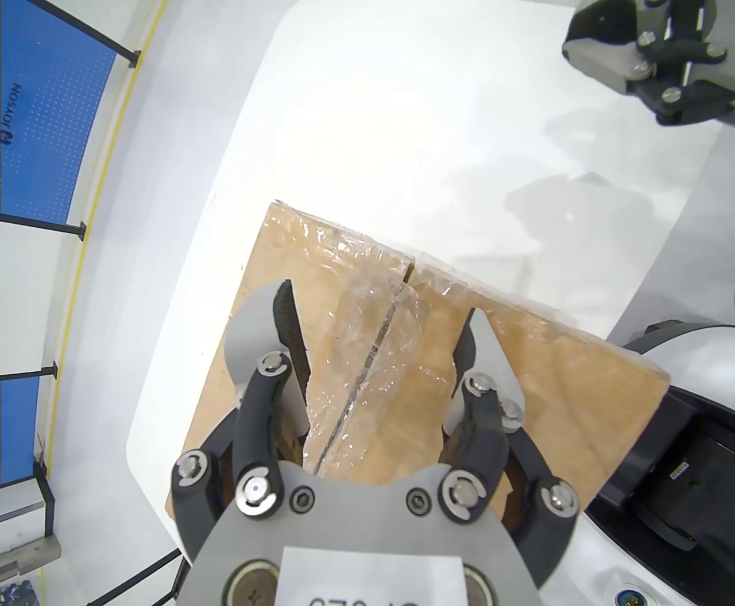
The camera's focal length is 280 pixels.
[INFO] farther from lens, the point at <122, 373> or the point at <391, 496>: The point at <122, 373>
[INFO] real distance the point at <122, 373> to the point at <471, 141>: 2.419 meters
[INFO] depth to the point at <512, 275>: 0.269 meters
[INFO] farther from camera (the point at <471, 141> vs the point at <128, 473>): The point at <128, 473>
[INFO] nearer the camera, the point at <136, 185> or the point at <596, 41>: The point at <596, 41>
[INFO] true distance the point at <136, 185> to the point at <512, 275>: 2.360 meters
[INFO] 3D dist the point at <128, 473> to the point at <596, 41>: 2.705 meters
